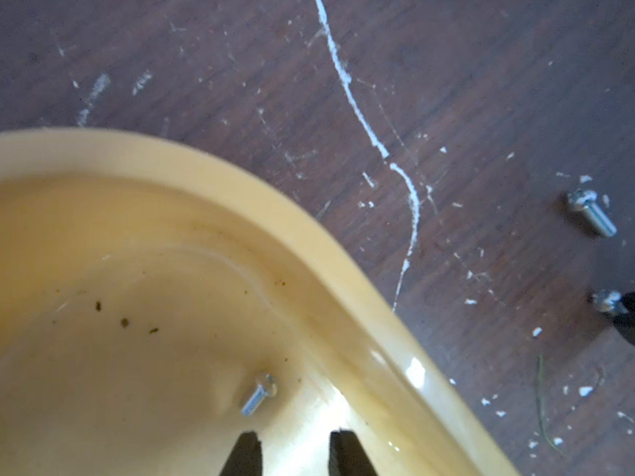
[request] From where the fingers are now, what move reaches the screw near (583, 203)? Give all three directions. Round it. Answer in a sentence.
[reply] Go 4 in right, 2 in up and 2 in forward.
